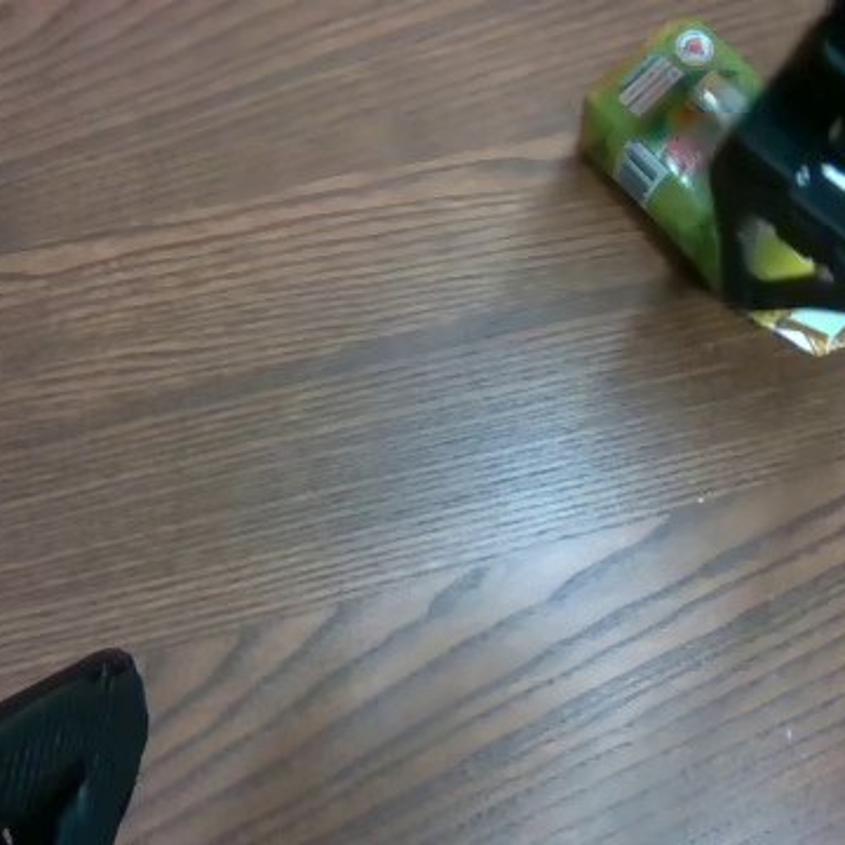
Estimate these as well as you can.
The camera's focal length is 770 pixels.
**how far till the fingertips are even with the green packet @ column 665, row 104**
It's 0.23 m.

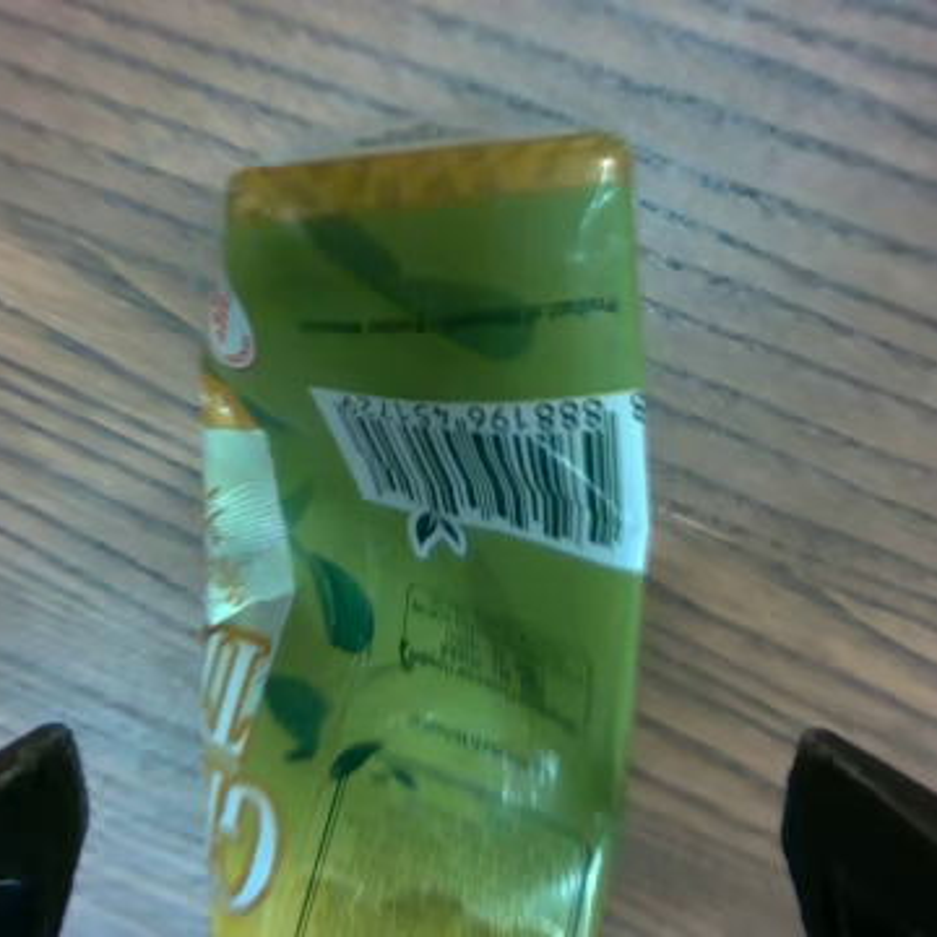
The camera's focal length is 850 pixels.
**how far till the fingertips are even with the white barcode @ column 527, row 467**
It's 0.01 m.

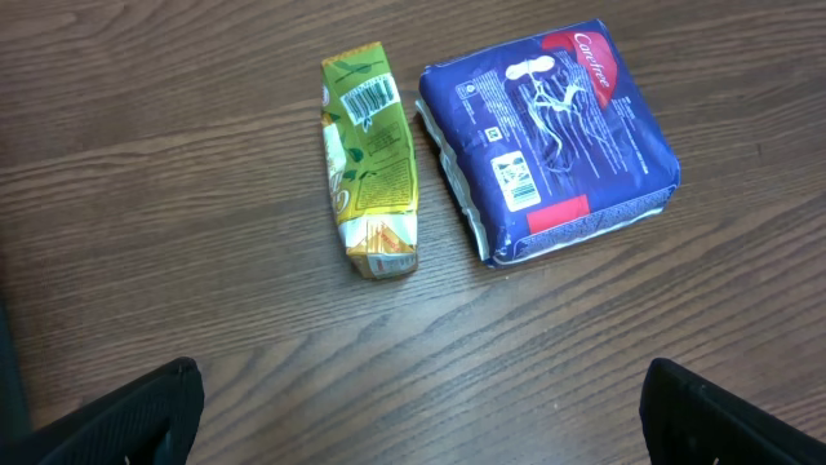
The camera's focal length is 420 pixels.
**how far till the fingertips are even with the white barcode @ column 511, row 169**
It's 0.16 m.

